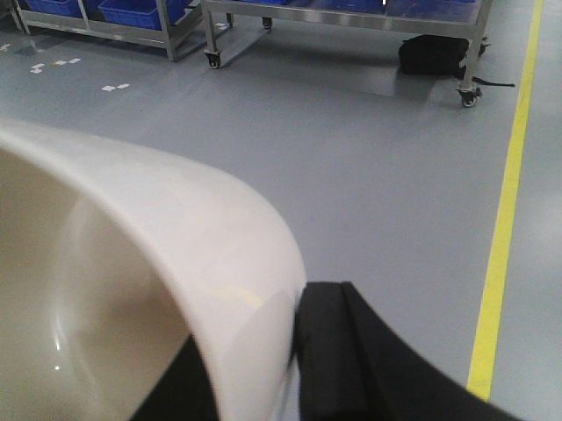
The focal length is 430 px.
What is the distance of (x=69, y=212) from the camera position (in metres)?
0.156

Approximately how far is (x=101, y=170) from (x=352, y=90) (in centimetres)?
227.0

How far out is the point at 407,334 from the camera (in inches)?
45.98

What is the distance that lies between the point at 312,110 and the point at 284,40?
0.912 meters

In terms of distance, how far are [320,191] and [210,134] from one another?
25.02 inches

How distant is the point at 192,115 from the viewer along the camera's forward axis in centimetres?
212.6

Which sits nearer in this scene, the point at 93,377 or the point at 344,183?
the point at 93,377

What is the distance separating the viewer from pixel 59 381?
161 mm

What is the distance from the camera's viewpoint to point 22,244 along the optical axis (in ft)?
0.501

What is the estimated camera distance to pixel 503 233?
56.52 inches

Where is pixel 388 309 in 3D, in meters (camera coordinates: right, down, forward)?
(0.311, 0.325, 1.229)

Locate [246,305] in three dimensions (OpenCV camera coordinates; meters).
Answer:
(-0.007, 0.023, 0.089)

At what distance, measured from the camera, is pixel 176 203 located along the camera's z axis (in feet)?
0.318

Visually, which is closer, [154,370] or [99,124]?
[154,370]

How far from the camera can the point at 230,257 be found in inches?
3.70

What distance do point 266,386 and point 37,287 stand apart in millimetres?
114

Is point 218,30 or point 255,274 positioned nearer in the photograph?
point 255,274
